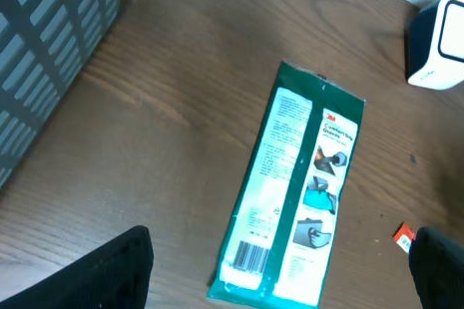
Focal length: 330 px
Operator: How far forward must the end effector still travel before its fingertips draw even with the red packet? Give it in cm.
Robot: roughly 27.6 cm
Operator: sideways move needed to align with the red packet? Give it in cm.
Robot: 17.8 cm right
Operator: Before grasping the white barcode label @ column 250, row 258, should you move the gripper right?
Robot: no
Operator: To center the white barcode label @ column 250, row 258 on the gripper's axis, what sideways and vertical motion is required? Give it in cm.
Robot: 3.2 cm left, 21.9 cm down
